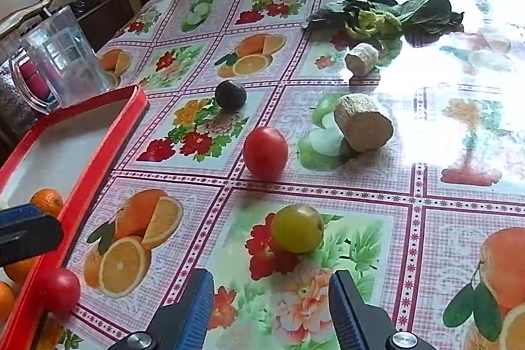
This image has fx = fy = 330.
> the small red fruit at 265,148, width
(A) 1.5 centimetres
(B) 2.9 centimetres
(B)
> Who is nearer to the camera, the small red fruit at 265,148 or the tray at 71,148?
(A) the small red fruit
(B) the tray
(A)
